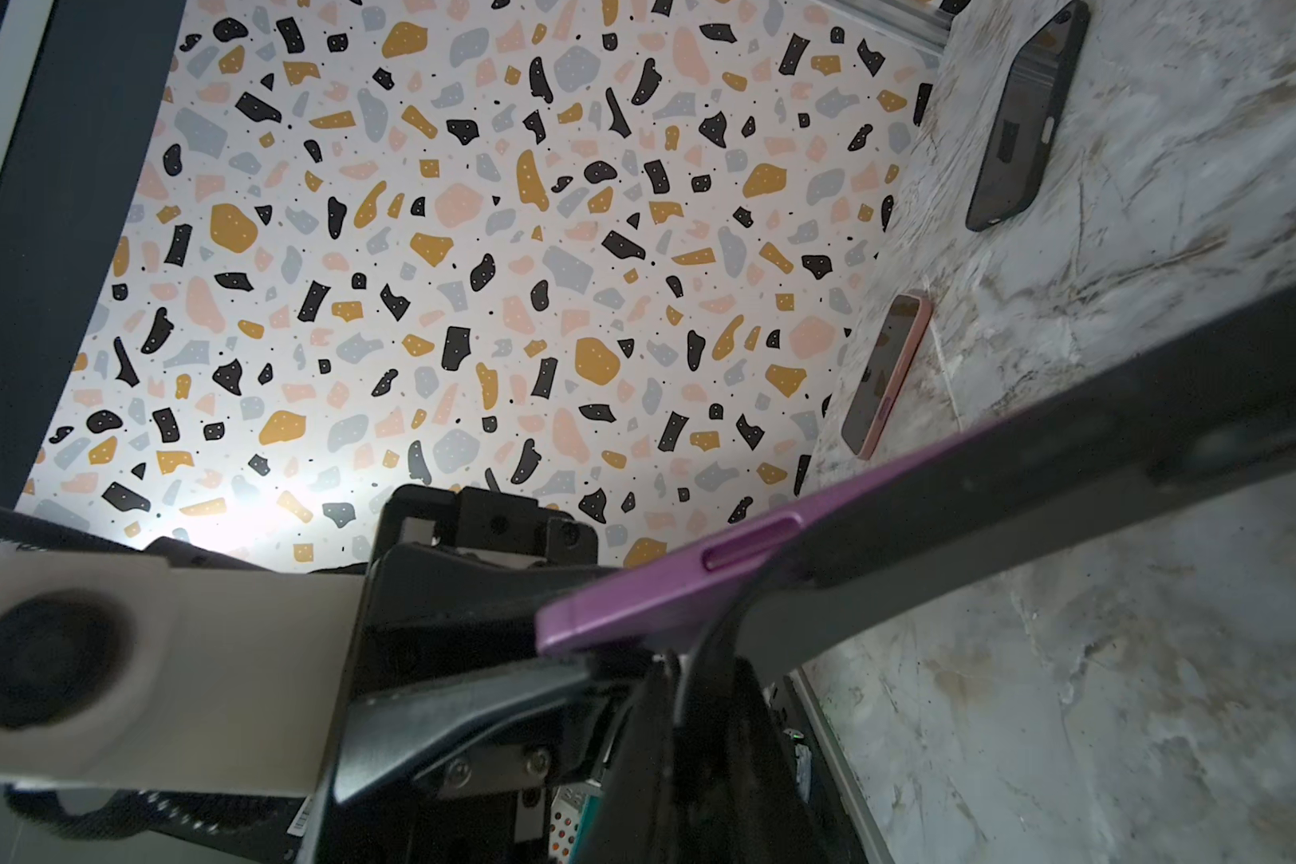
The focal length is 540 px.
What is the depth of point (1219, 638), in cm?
18.4
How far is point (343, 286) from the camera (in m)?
0.715
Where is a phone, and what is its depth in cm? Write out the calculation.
Pixel: (911, 310)
Endpoints: (852, 450), (917, 296)
Span in pixels = sqrt((917 - 852)**2 + (450 - 296)**2) = 167 px
True span ~ 14.6 cm
Distance from the camera = focal length * true span / span in pixels = 540 * 14.6 / 167 = 47.2 cm
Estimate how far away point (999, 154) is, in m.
0.424
